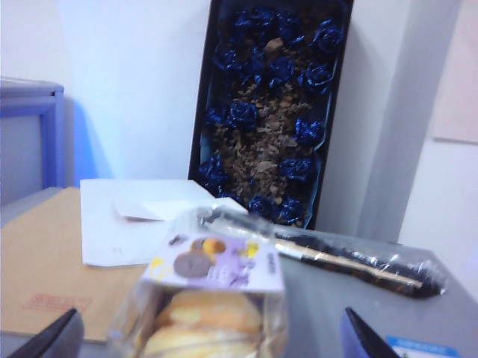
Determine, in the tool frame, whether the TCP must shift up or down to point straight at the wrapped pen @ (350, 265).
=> down
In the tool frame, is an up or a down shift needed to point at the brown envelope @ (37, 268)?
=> down
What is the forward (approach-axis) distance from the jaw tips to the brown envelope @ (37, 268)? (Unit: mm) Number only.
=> 106
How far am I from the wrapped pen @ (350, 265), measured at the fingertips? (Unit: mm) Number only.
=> 224
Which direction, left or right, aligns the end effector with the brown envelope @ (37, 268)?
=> left
